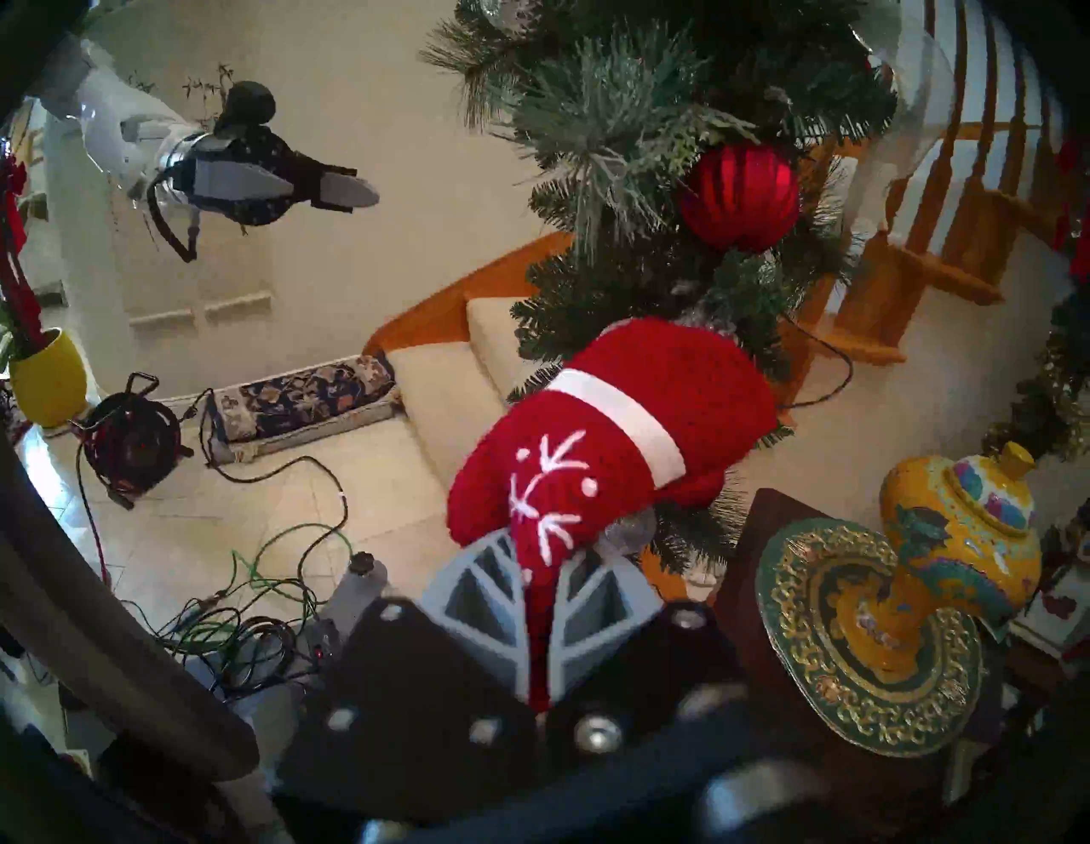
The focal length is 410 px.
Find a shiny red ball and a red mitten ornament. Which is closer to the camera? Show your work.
Shiny red ball: at (739, 195), depth ≈ 23.1 cm
Red mitten ornament: at (649, 414), depth ≈ 10.0 cm
Compare the depths: 10.0 < 23.1
Answer: red mitten ornament
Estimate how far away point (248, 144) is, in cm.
28.1
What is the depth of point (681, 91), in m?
0.21
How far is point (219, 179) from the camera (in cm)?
23.5
